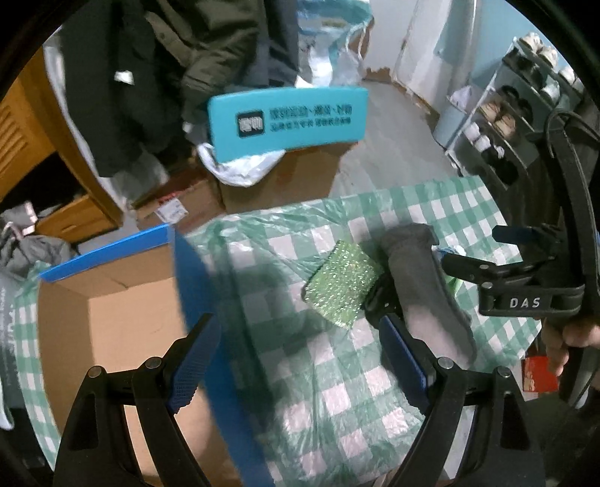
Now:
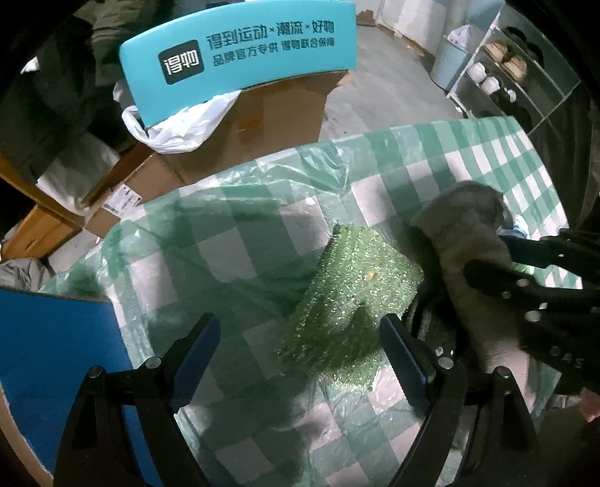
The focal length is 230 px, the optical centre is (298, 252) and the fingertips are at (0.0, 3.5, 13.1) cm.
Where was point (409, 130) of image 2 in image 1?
[385, 192]
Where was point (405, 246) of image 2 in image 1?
[374, 255]
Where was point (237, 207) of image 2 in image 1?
[290, 225]
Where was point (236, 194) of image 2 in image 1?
[291, 218]
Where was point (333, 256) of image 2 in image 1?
[335, 254]
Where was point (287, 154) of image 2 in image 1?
[317, 202]
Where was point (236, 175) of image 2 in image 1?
[290, 208]
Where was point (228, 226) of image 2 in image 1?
[285, 233]
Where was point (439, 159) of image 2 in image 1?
[403, 209]
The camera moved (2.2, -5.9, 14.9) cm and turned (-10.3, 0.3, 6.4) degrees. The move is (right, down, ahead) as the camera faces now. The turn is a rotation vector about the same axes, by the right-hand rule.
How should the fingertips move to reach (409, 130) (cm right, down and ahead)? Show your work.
Match in image 1: (385, 192)
Lens distortion: too large to triangulate
Depth by eye ≈ 17.2 cm
Right of the camera ≈ 10.1 cm
Down from the camera ≈ -11.2 cm
From the fingertips = (right, down, depth) - fingertips = (10.1, -11.2, 17.2) - (0.0, 3.5, 13.1) = (10.1, -14.7, 4.1) cm
Is that point where the fingertips would close? no
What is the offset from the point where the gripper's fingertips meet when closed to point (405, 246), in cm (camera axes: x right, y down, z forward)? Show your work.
Match in image 1: (374, 255)
Lens distortion: small
With the camera's turn undone = (374, 255) rotated by (10.3, -0.3, -6.4) degrees = (371, 205)
Parallax in y = 205 - 246 = -41 px
Pixels from centre = 205 - 252 = -47 px
Depth = (focal length * move down - pixels from centre * move ahead) / parallax = (230 * (-5.9) - (-47) * 14.9) / (-41) = (-1357 - (-700.3)) / (-41) = -656.7 / (-41) = 16.0 cm
Right of the camera ≈ 8.0 cm
Down from the camera ≈ -0.5 cm
From the fingertips = (right, down, depth) - fingertips = (8.0, -0.5, 16.0) - (0.0, 3.5, 13.1) = (8.0, -4.0, 2.9) cm
Is that point where the fingertips would close? no
